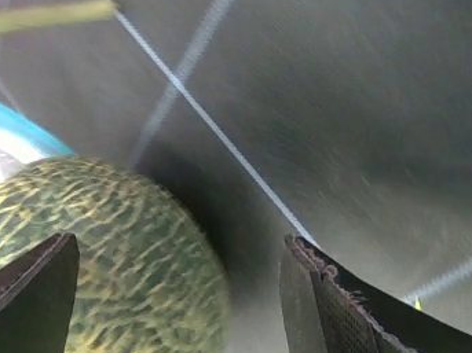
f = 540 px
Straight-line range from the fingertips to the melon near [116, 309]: 3 cm.
